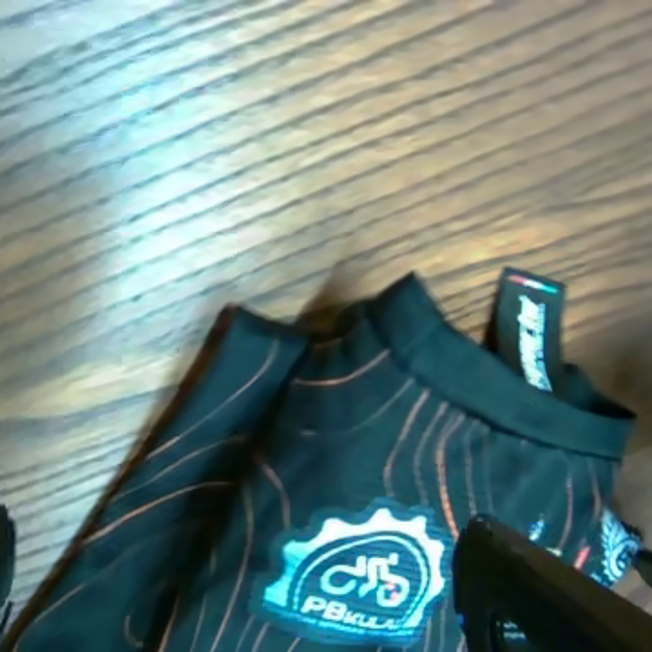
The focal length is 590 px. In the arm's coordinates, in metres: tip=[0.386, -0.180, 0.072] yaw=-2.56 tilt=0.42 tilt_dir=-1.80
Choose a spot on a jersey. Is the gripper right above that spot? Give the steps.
Jersey: pixel (383, 471)
Going straight down, the gripper lands at: (151, 397)
Offset right in the picture ≈ 0.063 m
Offset up in the picture ≈ -0.020 m
Picture right, in the arm's axes = (cos(yaw), sin(yaw)) = (cos(-2.56), sin(-2.56)) = (-0.836, -0.549)
Picture up, in the arm's axes = (-sin(yaw), cos(yaw)) = (0.549, -0.836)
Move = offset right × picture right + offset up × picture up = 0.063 × (-0.836, -0.549) + (-0.020) × (0.549, -0.836) = (-0.064, -0.018) m
Target = tip + move = (0.386, -0.180) + (-0.064, -0.018) = (0.322, -0.198) m
Distance to move = √((-0.064)² + (-0.018)²) = 0.066 m
Lined up (within 0.02 m)? 0.066 ≥ 0.02, so no
